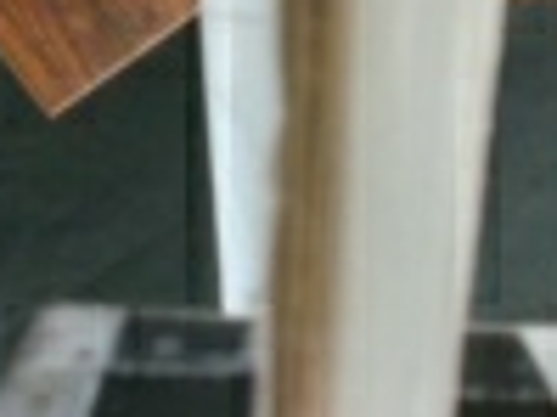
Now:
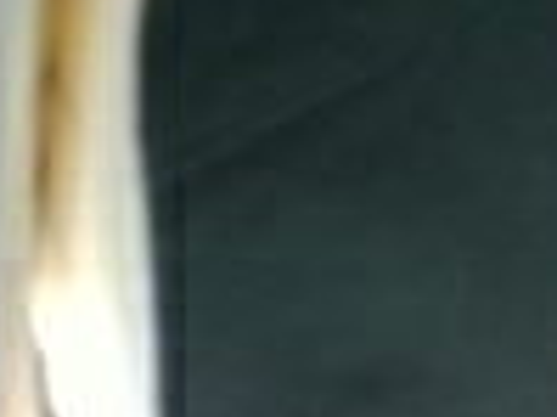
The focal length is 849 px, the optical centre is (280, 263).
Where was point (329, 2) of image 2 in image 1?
[122, 189]
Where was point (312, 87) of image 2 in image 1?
[119, 245]
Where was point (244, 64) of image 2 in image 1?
[68, 234]
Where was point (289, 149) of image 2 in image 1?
[110, 288]
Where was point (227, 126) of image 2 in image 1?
[62, 278]
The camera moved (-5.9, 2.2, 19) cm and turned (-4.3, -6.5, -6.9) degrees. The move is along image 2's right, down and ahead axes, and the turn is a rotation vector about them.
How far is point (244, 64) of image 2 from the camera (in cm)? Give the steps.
Same point in image 1: (68, 234)
Lens distortion: small
With the camera's turn undone = (68, 234) rotated by (4.3, 6.5, 6.9) degrees = (175, 152)
Shift in y = 152 - 64 = 88 px
Pixels from centre = 152 - 263 = -111 px
Depth = (focal length * move down - pixels from centre * move ahead) / shift = (849 * 2.2 - (-111) * 19) / 88 = (1867.8 - (-2109)) / 88 = 3976.8 / 88 = 45.2 cm
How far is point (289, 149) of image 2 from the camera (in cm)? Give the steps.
Same point in image 1: (110, 288)
Lens distortion: small
With the camera's turn undone = (110, 288) rotated by (4.3, 6.5, 6.9) degrees = (210, 210)
Shift in x = 210 - 289 = -79 px
Pixels from centre = 210 - 280 = -70 px
Depth = (focal length * move right - pixels from centre * move ahead) / shift = (849 * (-5.9) - (-70) * 19) / (-79) = (-5009.1 - (-1330)) / (-79) = -3679.1 / (-79) = 46.6 cm
